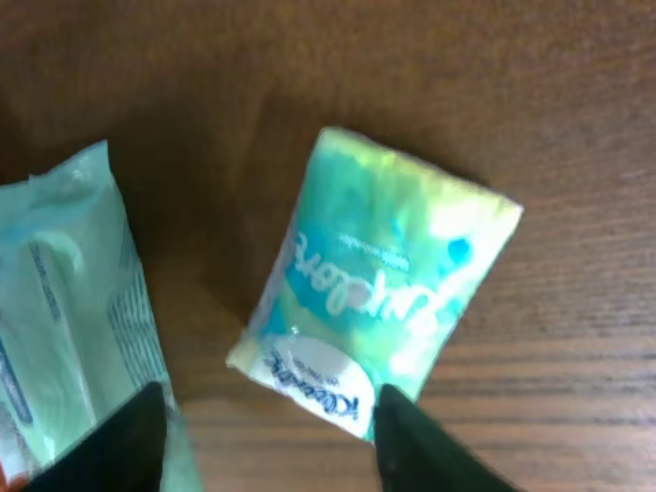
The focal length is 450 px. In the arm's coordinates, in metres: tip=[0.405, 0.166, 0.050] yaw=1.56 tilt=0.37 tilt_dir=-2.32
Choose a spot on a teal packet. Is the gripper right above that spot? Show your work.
Teal packet: at (401, 231)
Where the gripper would land: (293, 359)
Offset right in the picture: about 0.026 m
Offset up in the picture: about 0.036 m
Picture right, in the arm's axes = (cos(yaw), sin(yaw)) = (cos(1.56), sin(1.56)) = (0.011, 1.000)
Picture up, in the arm's axes = (-sin(yaw), cos(yaw)) = (-1.000, 0.011)
Move = offset right * picture right + offset up * picture up = 0.026 * (0.011, 1.000) + 0.036 * (-1.000, 0.011) = (-0.036, 0.026) m
New position = tip + move = (0.405, 0.166) + (-0.036, 0.026) = (0.369, 0.192) m
Length of the move = sqrt((-0.036)^2 + 0.026^2) = 0.044 m
Lined up (within 0.02 m)? 0.044 >= 0.02, so no
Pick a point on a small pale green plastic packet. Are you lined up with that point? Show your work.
Small pale green plastic packet: at (36, 286)
Where the gripper would land: (293, 359)
Offset right in the picture: about -0.068 m
Offset up in the picture: about 0.018 m
Picture right, in the arm's axes = (cos(yaw), sin(yaw)) = (cos(1.56), sin(1.56)) = (0.011, 1.000)
Picture up, in the arm's axes = (-sin(yaw), cos(yaw)) = (-1.000, 0.011)
Move = offset right * picture right + offset up * picture up = -0.068 * (0.011, 1.000) + 0.018 * (-1.000, 0.011) = (-0.019, -0.068) m
New position = tip + move = (0.405, 0.166) + (-0.019, -0.068) = (0.386, 0.098) m
Length of the move = sqrt((-0.019)^2 + (-0.068)^2) = 0.071 m
Lined up (within 0.02 m)? 0.071 >= 0.02, so no
